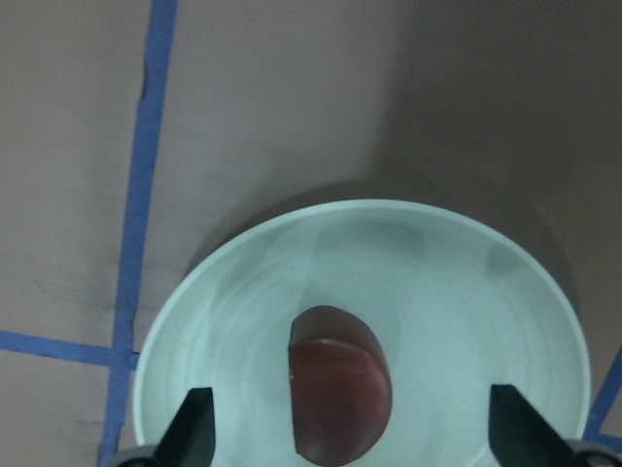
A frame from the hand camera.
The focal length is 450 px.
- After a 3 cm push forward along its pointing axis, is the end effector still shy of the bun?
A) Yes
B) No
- B
